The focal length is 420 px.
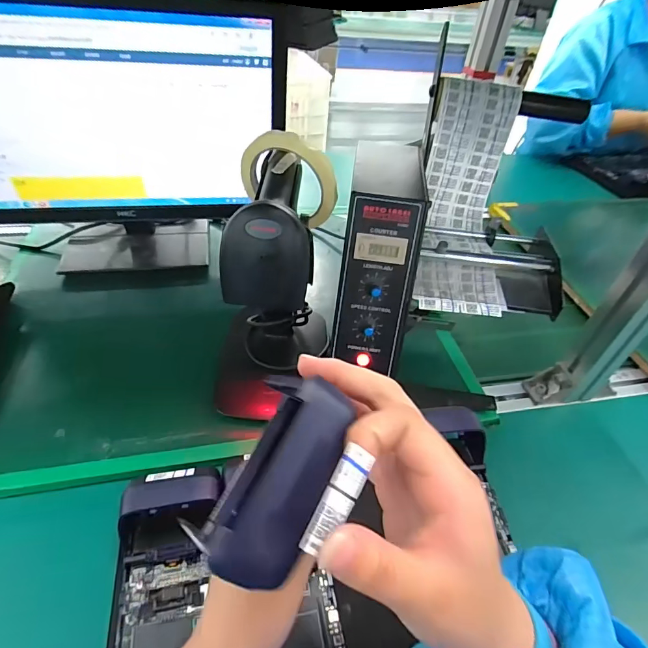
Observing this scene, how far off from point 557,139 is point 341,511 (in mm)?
1220

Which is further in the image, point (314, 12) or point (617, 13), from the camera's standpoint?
point (314, 12)

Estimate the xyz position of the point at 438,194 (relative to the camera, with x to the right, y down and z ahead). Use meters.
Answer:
(0.126, -0.142, 0.460)

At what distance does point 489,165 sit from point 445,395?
264mm

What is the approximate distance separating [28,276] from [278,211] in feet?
1.58

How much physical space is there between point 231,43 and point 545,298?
42.8cm

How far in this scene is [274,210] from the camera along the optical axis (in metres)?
0.30

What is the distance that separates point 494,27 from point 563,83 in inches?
20.99

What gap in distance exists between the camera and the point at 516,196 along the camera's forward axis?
133.8cm

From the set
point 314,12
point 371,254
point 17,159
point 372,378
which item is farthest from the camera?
point 314,12

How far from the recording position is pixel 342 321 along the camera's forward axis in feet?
1.36

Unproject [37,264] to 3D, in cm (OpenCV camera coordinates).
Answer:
(-41.8, -8.7, 60.9)

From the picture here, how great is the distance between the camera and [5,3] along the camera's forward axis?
0.40 meters

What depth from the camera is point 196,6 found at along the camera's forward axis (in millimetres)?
428

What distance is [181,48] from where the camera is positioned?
0.45 meters

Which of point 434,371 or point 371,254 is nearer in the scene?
point 371,254

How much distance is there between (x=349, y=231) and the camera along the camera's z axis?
1.275 ft

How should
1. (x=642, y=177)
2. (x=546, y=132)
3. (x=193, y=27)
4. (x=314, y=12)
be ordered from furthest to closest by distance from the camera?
(x=314, y=12) → (x=546, y=132) → (x=642, y=177) → (x=193, y=27)

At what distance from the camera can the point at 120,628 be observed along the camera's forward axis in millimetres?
311

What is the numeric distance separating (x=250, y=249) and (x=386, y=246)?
0.14 meters

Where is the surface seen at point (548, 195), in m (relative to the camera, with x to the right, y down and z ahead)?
(0.674, -0.386, 1.254)

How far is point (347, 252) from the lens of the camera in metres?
0.40

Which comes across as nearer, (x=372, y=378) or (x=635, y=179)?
(x=372, y=378)
